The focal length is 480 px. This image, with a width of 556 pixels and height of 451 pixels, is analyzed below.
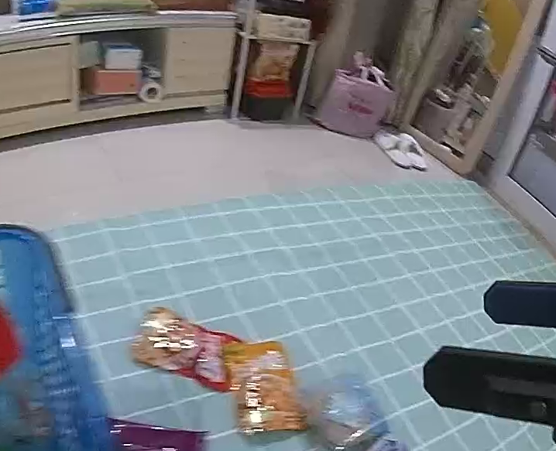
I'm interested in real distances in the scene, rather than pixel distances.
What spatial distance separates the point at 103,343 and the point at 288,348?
0.162 m

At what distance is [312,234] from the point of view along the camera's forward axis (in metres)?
0.562

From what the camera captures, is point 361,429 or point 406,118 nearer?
point 361,429

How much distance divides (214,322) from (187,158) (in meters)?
1.161

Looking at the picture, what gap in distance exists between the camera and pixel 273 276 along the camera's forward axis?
0.484 metres

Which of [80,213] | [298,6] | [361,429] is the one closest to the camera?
[361,429]

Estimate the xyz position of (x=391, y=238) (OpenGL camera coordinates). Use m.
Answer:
(0.145, -0.012, -0.601)

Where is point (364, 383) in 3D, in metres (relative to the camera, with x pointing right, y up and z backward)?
(0.079, -0.134, -0.400)

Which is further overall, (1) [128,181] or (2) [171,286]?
(1) [128,181]

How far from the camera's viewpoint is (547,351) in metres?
0.517

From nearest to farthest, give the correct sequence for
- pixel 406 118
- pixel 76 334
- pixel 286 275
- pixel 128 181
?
pixel 76 334, pixel 286 275, pixel 128 181, pixel 406 118

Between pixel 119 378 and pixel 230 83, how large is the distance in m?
1.585

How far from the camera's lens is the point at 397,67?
1997 millimetres

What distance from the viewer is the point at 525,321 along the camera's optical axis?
181 millimetres

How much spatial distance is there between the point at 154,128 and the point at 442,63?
52.95 inches

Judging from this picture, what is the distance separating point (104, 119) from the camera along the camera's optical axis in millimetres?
1620

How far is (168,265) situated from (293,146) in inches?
53.02

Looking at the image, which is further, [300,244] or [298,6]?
[298,6]

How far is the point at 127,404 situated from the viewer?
327 mm

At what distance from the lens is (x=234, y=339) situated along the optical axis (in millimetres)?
404

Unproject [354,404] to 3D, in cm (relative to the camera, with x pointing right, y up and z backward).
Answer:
(6.5, -13.9, -36.0)

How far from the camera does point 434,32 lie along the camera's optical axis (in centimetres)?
196.3

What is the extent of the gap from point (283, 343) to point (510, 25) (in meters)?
2.404
